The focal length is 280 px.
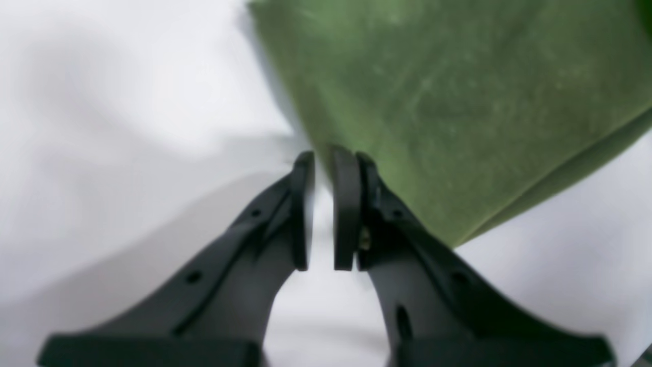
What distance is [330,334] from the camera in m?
0.144

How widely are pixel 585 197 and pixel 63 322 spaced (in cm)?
27.6

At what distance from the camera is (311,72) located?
116 millimetres

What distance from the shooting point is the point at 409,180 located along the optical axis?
0.126m

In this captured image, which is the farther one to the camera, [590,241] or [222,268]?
[590,241]

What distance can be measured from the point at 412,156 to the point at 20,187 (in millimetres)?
180

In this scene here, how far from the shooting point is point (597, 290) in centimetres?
15.8

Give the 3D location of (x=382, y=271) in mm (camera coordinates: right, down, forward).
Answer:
(16, 28, 90)

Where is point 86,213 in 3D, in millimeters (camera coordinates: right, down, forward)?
(-114, 13, 127)

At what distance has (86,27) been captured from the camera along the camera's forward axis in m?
0.118

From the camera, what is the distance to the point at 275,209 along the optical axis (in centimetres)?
8.6

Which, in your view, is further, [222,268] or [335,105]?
[335,105]

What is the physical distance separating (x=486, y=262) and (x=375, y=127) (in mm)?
98

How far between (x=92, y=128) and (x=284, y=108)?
8.7 centimetres

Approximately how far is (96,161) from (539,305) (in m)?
0.240

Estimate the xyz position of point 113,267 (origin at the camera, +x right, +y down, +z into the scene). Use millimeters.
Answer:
(-104, 39, 131)

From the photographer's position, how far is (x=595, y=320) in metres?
0.160

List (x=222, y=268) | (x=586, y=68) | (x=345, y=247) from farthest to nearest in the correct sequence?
1. (x=586, y=68)
2. (x=345, y=247)
3. (x=222, y=268)

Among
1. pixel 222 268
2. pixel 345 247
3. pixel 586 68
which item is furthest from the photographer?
pixel 586 68

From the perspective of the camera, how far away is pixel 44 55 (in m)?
0.118

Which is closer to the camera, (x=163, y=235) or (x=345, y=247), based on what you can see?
(x=345, y=247)

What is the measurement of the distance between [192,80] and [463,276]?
13.1cm

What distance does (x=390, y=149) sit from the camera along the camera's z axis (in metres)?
0.123
